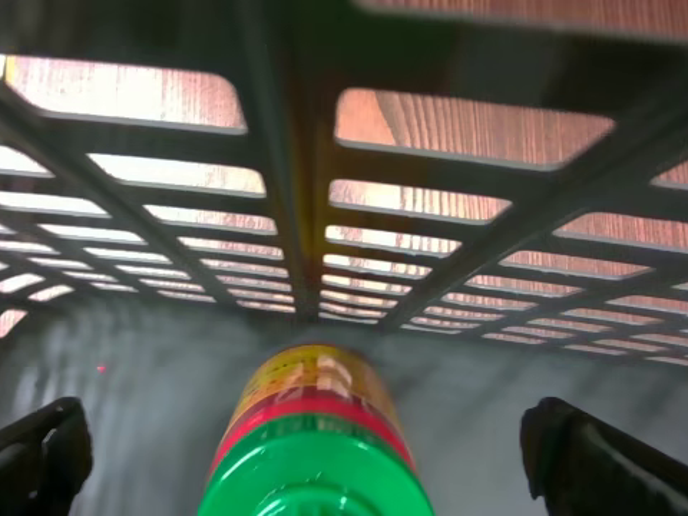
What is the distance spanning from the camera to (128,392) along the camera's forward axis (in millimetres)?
226

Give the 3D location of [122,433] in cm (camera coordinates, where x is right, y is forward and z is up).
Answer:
(-11.0, 22.2, -8.7)

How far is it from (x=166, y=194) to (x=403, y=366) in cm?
16.4

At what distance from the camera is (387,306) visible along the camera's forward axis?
18.2cm

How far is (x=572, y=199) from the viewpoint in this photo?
0.259ft

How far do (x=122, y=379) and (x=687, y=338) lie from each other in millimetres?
242

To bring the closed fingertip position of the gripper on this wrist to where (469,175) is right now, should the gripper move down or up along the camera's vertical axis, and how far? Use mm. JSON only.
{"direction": "up", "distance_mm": 47}

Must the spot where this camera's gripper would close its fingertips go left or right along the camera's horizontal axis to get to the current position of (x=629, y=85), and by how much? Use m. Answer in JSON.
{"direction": "right", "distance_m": 0.038}

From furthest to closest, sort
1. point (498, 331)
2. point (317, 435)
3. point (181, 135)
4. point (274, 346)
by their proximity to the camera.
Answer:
point (274, 346)
point (498, 331)
point (317, 435)
point (181, 135)

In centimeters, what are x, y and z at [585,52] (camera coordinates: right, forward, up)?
(2.5, 4.9, 2.1)

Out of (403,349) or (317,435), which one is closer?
(317,435)

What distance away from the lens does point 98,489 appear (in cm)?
21.7

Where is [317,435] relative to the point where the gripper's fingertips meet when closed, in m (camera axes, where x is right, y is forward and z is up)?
(0.001, 0.017, -0.009)

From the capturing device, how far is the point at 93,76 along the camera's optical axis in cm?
26.6

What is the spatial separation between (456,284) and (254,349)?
0.127 m

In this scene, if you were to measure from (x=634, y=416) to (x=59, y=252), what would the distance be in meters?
0.268

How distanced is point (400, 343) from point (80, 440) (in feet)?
0.547

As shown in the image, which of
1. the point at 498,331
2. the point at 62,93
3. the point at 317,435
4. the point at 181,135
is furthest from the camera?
the point at 62,93

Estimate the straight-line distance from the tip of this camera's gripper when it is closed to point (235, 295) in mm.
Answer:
116

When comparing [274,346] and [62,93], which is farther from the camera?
[62,93]

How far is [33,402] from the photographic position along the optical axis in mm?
223

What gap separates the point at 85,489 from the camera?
0.217 meters

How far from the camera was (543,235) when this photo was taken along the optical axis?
95mm

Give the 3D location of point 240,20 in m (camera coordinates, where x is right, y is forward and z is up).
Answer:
(-0.011, 0.049, 0.025)

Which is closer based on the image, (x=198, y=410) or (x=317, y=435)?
(x=317, y=435)

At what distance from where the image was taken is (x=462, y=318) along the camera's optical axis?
0.629ft

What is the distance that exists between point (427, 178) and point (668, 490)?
5.5 cm
